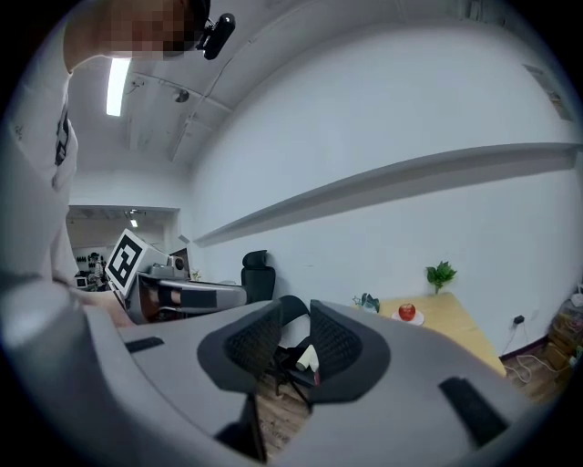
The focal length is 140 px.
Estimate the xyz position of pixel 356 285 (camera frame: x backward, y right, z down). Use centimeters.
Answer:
(-84.8, 42.8, 35.4)

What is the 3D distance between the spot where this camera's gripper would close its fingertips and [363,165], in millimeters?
799

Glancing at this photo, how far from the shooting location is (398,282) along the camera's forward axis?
0.695 metres

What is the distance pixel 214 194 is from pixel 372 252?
192.8cm

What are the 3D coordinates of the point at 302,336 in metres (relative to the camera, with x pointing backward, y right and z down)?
(-1.099, 0.089, 0.949)

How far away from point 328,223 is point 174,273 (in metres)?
0.915

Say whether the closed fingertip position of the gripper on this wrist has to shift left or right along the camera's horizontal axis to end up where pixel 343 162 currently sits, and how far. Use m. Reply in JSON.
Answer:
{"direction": "right", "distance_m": 0.302}

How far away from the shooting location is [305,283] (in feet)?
3.557

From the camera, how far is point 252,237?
4.763 feet

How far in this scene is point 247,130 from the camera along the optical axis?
1.287 meters

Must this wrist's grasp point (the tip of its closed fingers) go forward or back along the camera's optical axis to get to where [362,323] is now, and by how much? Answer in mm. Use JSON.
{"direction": "back", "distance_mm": 39}

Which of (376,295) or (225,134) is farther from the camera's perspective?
(225,134)

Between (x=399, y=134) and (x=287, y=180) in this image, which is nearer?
(x=399, y=134)

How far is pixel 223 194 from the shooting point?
5.049 ft

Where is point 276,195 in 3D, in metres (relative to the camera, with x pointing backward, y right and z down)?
(-1.026, -0.128, -0.289)

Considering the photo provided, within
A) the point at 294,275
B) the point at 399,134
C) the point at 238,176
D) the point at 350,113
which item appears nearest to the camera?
the point at 399,134

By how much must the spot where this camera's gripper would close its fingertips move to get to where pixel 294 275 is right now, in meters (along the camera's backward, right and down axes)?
(-1.038, 0.020, 0.302)

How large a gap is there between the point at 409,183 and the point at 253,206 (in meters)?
1.173

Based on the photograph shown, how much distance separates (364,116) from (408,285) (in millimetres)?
1053

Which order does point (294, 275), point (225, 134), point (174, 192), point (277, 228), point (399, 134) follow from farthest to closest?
point (174, 192)
point (225, 134)
point (277, 228)
point (294, 275)
point (399, 134)

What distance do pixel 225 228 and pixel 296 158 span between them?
49.70 inches

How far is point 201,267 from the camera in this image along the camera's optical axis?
2.417m

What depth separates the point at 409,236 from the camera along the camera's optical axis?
66.3 cm

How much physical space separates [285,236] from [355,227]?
58.6cm

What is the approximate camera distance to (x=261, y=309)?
0.092 m

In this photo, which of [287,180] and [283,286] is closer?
[287,180]

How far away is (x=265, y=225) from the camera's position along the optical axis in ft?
4.360
